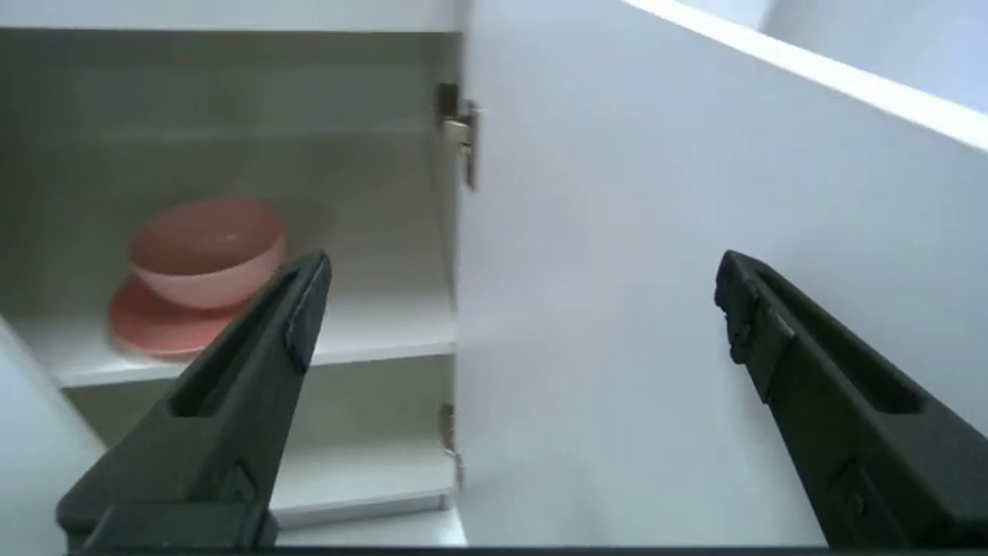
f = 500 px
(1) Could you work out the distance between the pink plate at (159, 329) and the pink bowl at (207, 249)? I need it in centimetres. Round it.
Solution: 10 centimetres.
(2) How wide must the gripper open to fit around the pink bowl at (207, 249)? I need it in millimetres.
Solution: 140 millimetres.
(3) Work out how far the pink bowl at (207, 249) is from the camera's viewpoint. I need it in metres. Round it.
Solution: 0.53 metres.
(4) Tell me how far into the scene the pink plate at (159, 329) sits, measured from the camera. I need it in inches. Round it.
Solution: 19 inches.
